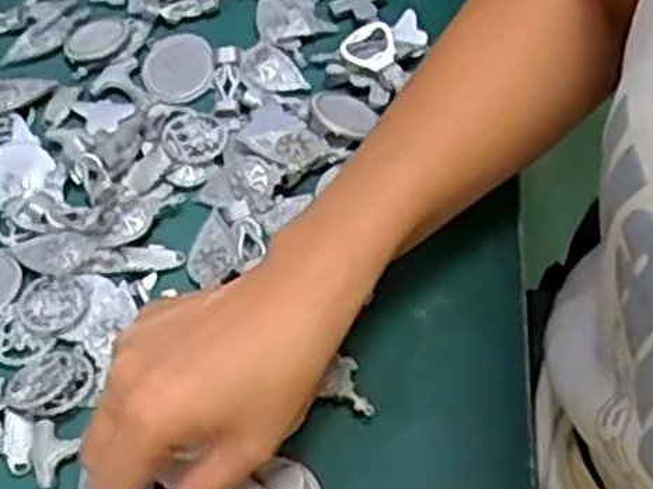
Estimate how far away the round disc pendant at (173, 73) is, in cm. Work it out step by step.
Edge pixels: (140, 69), (215, 69)
Physical span ≈ 4.2 cm
Span in the image = 215 - 140 = 75 px
Focal length ≈ 940 px
Depth = focal length · physical span / span in the image = 940 · 4.2 / 75 = 52.6 cm
